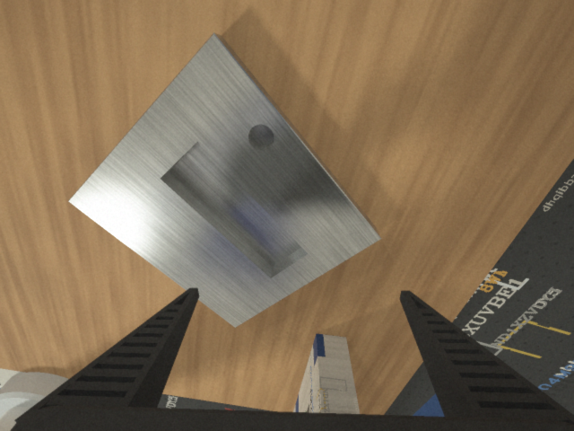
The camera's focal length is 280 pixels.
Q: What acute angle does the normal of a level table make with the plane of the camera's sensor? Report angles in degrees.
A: Approx. 62 deg.
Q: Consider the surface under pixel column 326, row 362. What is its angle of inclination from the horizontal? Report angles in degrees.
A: Approx. 90 deg.
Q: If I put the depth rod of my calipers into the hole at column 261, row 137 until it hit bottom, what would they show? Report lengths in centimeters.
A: Approx. 1.0 cm.
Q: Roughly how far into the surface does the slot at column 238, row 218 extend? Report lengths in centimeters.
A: Approx. 1.1 cm.
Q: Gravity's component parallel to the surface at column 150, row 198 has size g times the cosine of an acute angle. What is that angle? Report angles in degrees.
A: Approx. 90 deg.
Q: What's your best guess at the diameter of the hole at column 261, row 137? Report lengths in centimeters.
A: Approx. 1.2 cm.
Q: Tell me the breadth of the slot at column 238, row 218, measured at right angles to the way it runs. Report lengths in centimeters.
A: Approx. 2.9 cm.
